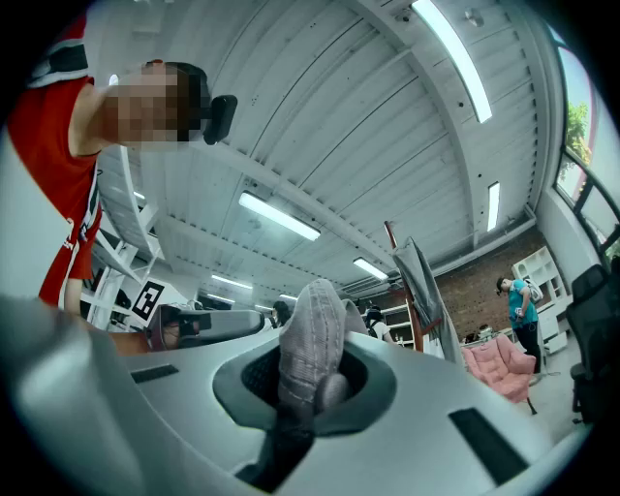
The spot at x=240, y=131 and the spot at x=274, y=172: which one is nearer to the camera? spot at x=240, y=131
Say the depth of the spot at x=344, y=267. I need it in feet. No need to be exact. Leave out the unit. 11
What is the true 3D distance from the spot at x=298, y=203 to the spot at x=240, y=131? I need it in feet. No need to be exact. Leave out the unit. 4
